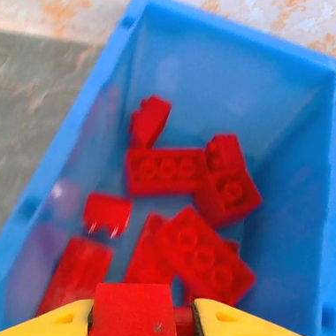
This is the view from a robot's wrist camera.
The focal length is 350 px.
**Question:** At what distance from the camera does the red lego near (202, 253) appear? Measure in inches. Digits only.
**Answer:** 9.0

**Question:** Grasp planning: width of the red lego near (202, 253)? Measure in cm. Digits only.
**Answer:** 3.7

